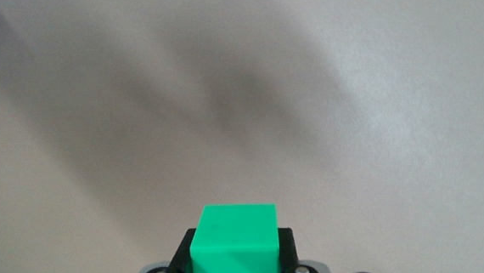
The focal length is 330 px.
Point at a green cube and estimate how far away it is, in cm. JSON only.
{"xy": [235, 247], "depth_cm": 12.4}
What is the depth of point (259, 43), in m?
0.295
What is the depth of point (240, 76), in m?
0.304
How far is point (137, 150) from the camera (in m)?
0.336
